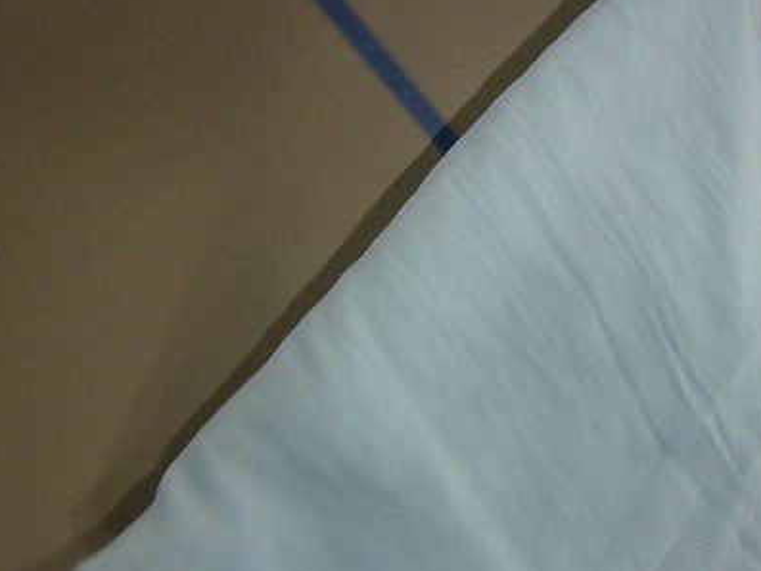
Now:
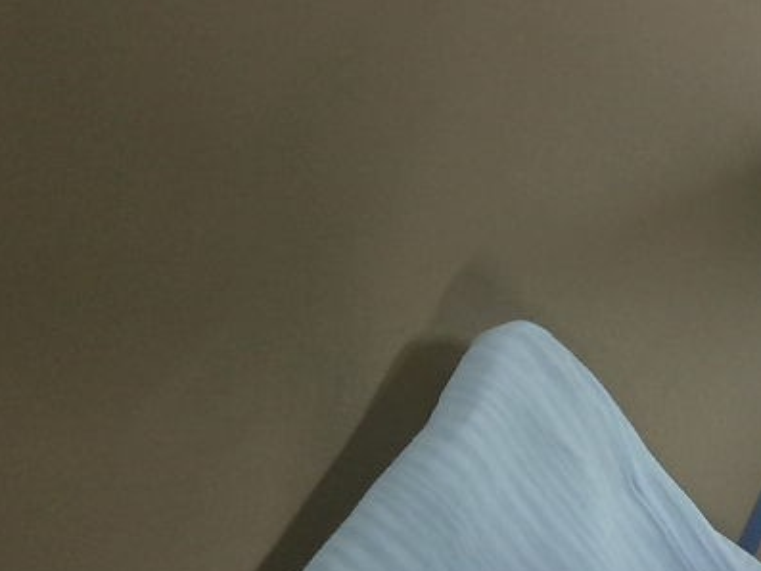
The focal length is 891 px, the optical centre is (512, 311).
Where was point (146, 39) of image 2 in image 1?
out of view
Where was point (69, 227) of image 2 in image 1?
out of view
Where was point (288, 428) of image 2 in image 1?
out of view
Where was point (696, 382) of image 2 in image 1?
out of view
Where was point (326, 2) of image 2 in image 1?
out of view
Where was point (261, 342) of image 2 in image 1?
out of view
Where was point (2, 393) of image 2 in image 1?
out of view
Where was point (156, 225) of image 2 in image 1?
out of view
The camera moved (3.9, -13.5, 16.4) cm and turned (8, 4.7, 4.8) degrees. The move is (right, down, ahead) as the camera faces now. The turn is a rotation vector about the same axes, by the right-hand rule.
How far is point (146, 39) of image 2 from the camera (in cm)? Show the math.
In image 1: out of view, so can't triangulate
Depth by eye ≈ 23.8 cm
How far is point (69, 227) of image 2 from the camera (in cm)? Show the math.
In image 1: out of view, so can't triangulate
Depth by eye ≈ 22.1 cm
